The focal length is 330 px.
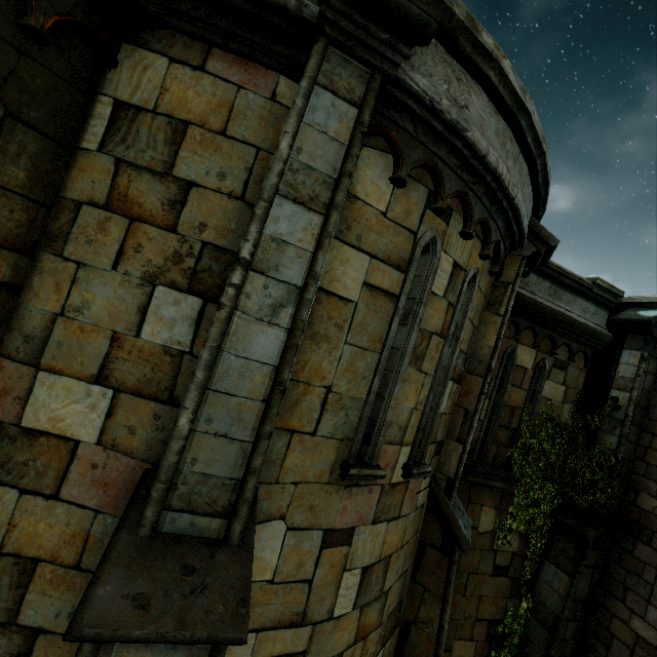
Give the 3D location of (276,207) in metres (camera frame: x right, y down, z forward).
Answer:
(-0.38, -0.90, 2.44)

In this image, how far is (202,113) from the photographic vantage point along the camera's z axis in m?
2.64

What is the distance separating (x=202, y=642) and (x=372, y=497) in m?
1.93

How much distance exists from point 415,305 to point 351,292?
0.82 meters

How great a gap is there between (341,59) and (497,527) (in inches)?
333

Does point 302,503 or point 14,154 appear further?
point 302,503

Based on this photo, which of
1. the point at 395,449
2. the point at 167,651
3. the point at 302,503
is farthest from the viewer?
the point at 395,449

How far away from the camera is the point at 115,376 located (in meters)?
2.54

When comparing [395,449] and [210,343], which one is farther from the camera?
[395,449]

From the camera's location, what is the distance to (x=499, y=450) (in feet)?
23.2

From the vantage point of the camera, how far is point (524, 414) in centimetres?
676

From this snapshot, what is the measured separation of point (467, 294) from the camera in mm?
4137

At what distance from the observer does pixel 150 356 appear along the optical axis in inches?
101

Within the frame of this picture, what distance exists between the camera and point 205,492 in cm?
240

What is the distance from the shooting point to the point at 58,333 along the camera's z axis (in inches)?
99.0

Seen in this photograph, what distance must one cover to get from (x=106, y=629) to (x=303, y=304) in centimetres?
230

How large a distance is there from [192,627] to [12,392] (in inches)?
83.0

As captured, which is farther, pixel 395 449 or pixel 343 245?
pixel 395 449

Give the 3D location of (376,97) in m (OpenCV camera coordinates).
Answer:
(0.41, -2.01, 2.85)

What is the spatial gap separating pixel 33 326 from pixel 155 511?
1669 mm

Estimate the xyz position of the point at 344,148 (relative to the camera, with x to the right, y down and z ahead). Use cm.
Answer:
(12, -141, 257)

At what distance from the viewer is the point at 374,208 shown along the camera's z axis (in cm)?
307

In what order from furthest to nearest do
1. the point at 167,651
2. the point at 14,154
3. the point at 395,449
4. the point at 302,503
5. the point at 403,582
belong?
the point at 403,582 → the point at 395,449 → the point at 302,503 → the point at 14,154 → the point at 167,651
